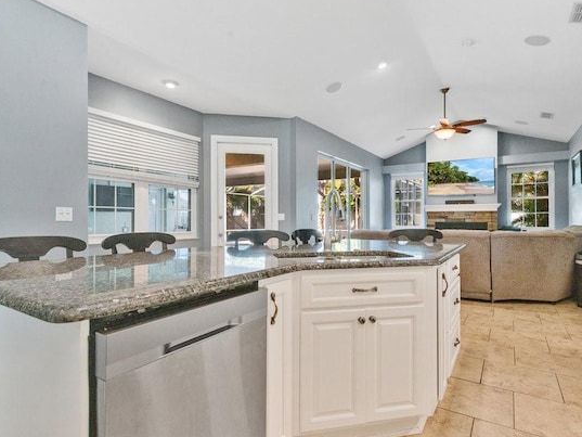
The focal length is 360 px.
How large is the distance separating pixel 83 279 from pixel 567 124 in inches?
297

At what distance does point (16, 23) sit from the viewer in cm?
258

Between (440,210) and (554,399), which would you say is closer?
(554,399)

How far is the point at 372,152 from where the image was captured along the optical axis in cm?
836

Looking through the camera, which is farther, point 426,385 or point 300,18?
point 300,18

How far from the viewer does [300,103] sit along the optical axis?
5.04 metres

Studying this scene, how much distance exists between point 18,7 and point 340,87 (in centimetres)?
348

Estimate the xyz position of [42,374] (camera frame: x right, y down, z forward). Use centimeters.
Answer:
(-58, 37, 87)

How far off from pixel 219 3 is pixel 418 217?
744cm

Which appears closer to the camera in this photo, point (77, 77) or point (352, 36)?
point (77, 77)

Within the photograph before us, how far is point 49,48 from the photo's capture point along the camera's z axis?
2748mm

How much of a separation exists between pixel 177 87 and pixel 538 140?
760 cm

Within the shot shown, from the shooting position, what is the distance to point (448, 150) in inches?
333

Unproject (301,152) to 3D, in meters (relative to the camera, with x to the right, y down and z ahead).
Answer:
(0.17, -1.02, 5.53)

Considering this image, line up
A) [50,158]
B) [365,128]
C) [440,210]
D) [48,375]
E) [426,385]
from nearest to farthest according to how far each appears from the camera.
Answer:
[48,375], [426,385], [50,158], [365,128], [440,210]

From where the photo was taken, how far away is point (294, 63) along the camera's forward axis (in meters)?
4.07

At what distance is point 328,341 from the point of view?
1578 mm

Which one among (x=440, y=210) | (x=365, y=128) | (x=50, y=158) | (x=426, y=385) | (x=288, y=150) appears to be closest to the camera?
(x=426, y=385)

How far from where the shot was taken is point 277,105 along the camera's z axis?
194 inches

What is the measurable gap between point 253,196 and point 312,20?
2648 mm

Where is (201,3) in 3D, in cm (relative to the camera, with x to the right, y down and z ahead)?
(-72, -173, 292)

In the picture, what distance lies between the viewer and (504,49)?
3.97 metres

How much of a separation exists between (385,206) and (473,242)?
511cm
